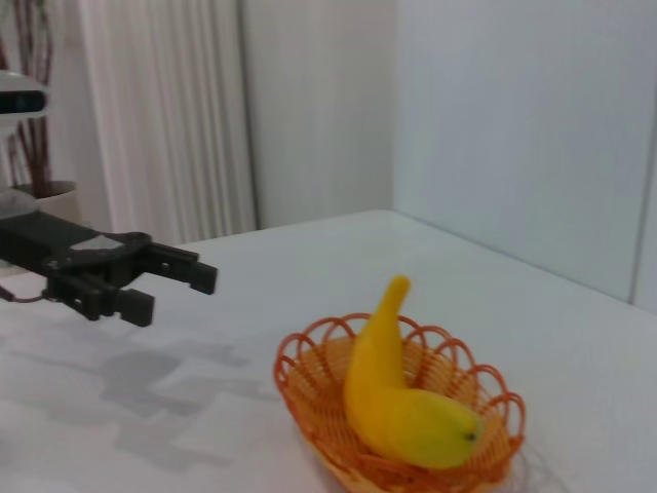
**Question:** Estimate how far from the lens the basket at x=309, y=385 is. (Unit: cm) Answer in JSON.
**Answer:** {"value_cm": 39.0}

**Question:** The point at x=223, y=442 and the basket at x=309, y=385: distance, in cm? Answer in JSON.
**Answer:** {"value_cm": 6.2}

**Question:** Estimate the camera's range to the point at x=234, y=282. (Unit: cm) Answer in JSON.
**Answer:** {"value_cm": 63.4}

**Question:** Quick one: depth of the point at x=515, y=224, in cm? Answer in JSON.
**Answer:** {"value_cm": 67.7}

